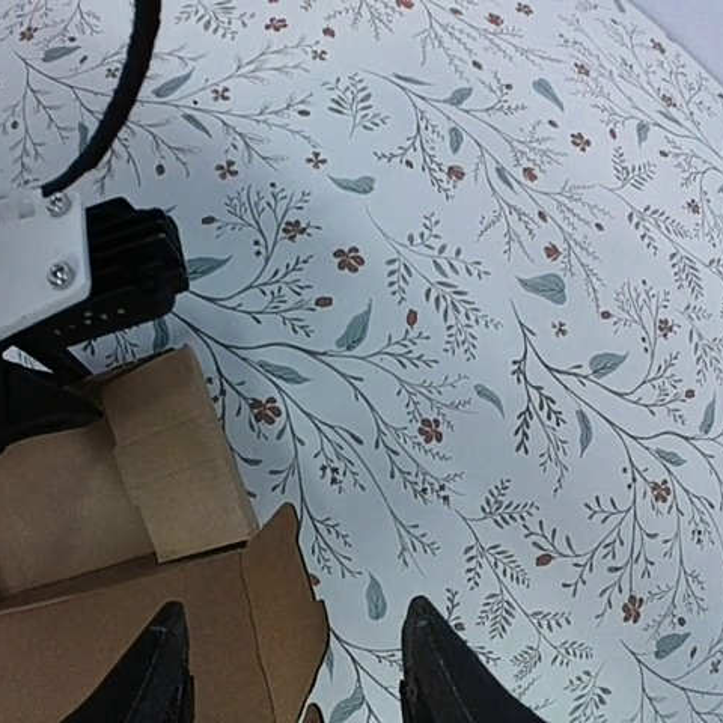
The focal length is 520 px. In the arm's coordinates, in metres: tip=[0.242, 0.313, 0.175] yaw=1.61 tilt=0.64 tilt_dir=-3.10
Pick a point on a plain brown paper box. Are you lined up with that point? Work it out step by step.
Plain brown paper box: at (30, 603)
Going straight down, the gripper lands at: (294, 531)
Offset right in the picture ≈ -0.122 m
Offset up in the picture ≈ -0.033 m
Picture right, in the arm's axes = (cos(yaw), sin(yaw)) = (cos(1.61), sin(1.61)) = (-0.039, 0.999)
Picture up, in the arm's axes = (-sin(yaw), cos(yaw)) = (-0.999, -0.039)
Move = offset right · picture right + offset up · picture up = -0.122 · (-0.039, 0.999) + (-0.033) · (-0.999, -0.039) = (0.038, -0.121) m
New position = tip + move = (0.242, 0.313) + (0.038, -0.121) = (0.280, 0.192) m
Length of the move = √(0.038² + (-0.121)²) = 0.127 m
Lined up (within 0.02 m)? 0.127 ≥ 0.02, so no
